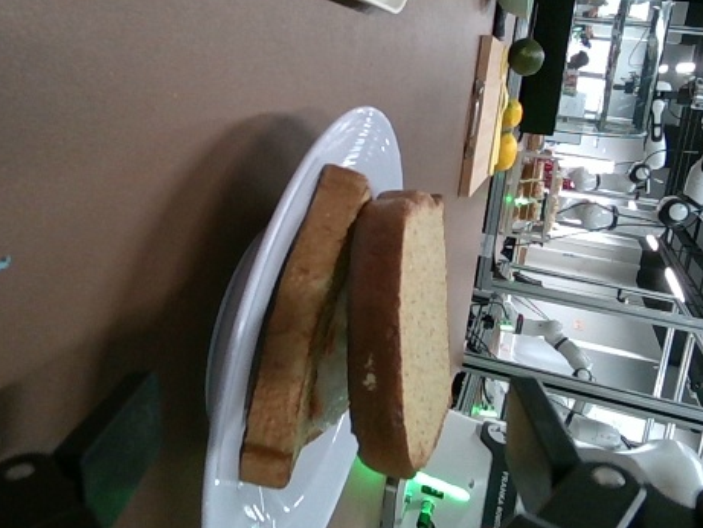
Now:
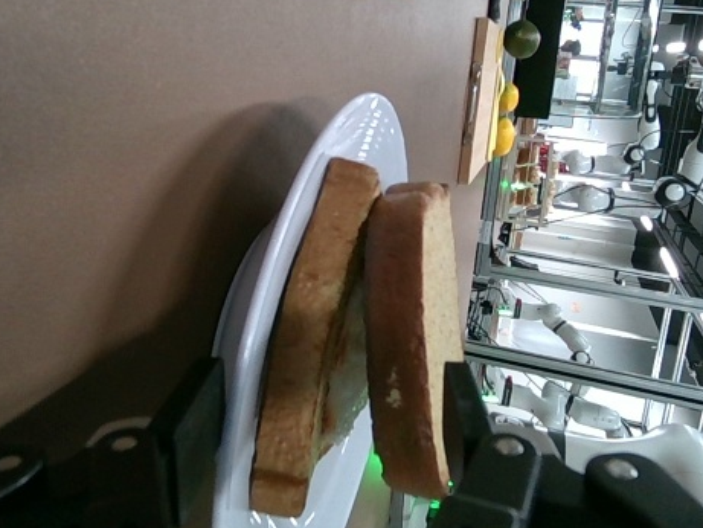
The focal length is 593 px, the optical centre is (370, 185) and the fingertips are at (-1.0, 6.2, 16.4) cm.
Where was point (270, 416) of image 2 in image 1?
[260, 396]
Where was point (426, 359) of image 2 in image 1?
[400, 348]
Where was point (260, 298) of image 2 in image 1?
[252, 287]
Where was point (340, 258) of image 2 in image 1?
[330, 255]
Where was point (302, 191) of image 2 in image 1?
[296, 193]
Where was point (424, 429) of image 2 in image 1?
[396, 411]
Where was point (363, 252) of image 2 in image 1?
[350, 250]
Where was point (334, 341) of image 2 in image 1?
[323, 331]
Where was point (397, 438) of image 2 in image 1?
[371, 419]
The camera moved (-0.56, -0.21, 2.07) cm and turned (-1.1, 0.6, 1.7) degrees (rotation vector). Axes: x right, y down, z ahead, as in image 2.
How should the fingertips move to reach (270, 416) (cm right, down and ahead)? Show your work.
Match in image 1: (260, 396)
Lens distortion: small
With the camera's turn undone = (260, 396) rotated by (1.1, -0.6, -1.7) degrees = (260, 387)
Disparity in y = 387 - 416 = -29 px
Pixels from centre = 387 - 185 = 202 px
Depth = (focal length × move down - pixels from centre × move ahead) / disparity = (593 × (-0.21) - 202 × 2.07) / (-29) = (-124.53 - 418.14) / (-29) = -542.67 / (-29) = 18.7 cm
Right of the camera = (x - centre x) × depth / focal length = (270 - 370) × 18.7 / 593 = -3.2 cm
Down from the camera = (y - centre y) × depth / focal length = (416 - 185) × 18.7 / 593 = 7.3 cm
Offset = (right, down, depth) - fingertips = (-3.2, 7.3, 18.7) - (-1.0, 6.2, 16.4) = (-2.2, 1.1, 2.3) cm
Between the fingers? no
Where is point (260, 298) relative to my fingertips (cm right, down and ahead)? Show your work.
Match in image 1: (252, 287)
Lens distortion: small
With the camera's turn undone = (252, 287) rotated by (1.1, -0.6, -1.7) degrees = (249, 279)
Disparity in y = 279 - 298 = -19 px
Pixels from centre = 279 - 185 = 94 px
Depth = (focal length × move down - pixels from centre × move ahead) / disparity = (593 × (-0.21) - 94 × 2.07) / (-19) = (-124.53 - 194.58) / (-19) = -319.11 / (-19) = 16.8 cm
Right of the camera = (x - centre x) × depth / focal length = (260 - 370) × 16.8 / 593 = -3.1 cm
Down from the camera = (y - centre y) × depth / focal length = (298 - 185) × 16.8 / 593 = 3.2 cm
Offset = (right, down, depth) - fingertips = (-3.1, 3.2, 16.8) - (-1.0, 6.2, 16.4) = (-2.1, -3.0, 0.4) cm
Between the fingers? no
